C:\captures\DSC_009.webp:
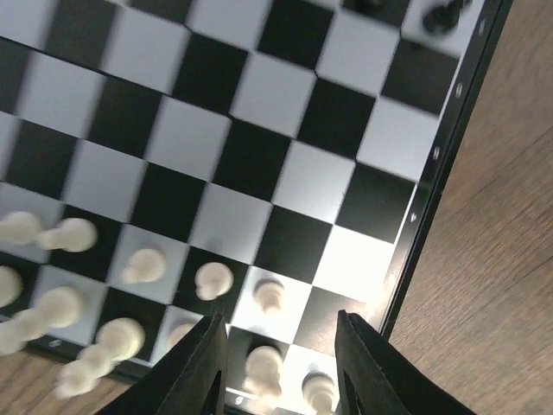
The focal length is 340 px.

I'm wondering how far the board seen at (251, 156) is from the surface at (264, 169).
0.009m
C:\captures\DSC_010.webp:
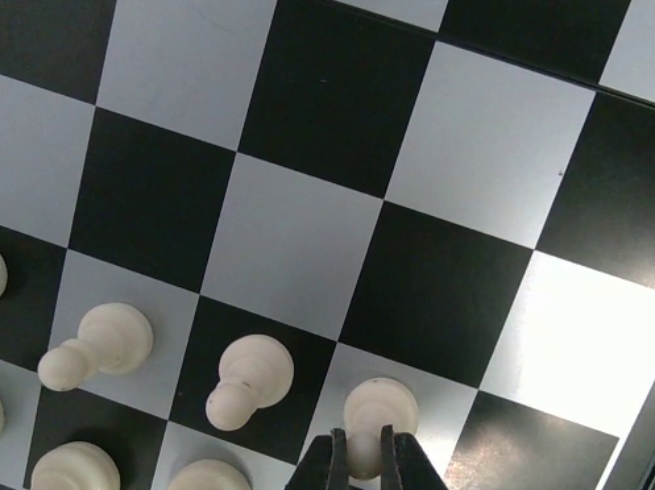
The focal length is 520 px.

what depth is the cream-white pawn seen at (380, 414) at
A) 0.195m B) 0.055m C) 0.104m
C
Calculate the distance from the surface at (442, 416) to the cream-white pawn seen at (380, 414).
0.015m
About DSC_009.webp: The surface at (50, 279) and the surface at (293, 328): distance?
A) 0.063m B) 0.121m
B
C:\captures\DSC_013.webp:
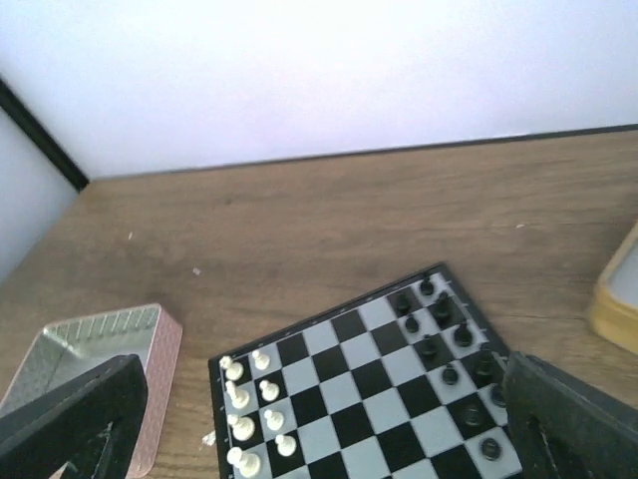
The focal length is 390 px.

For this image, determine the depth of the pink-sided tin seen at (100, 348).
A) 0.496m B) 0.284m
A
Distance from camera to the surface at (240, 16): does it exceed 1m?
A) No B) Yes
A
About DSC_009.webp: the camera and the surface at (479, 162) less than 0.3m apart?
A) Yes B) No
A
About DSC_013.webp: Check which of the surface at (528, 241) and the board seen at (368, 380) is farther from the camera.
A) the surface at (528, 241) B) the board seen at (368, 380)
A
